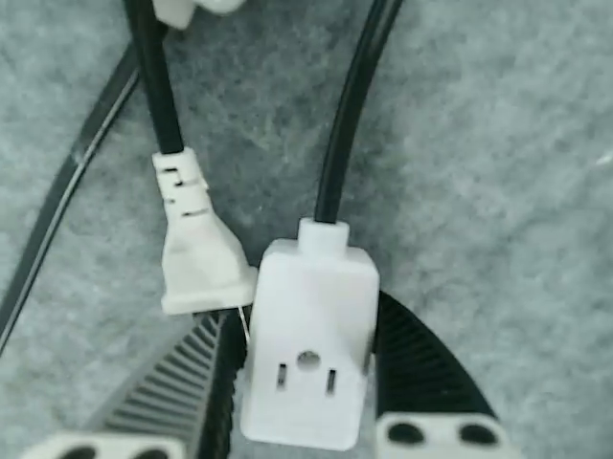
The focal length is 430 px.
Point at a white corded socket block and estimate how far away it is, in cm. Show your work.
Position in the image: (313, 316)
Endpoints: (250, 326), (372, 340)
Size in the image = √((372 - 250)² + (340 - 326)²) = 123 px
Physical size ≈ 3.1 cm
Depth = focal length × physical size / size in the image = 430 × 3.1 / 123 = 10.8 cm
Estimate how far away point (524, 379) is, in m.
0.158
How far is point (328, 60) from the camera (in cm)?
11.3
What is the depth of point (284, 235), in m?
0.138
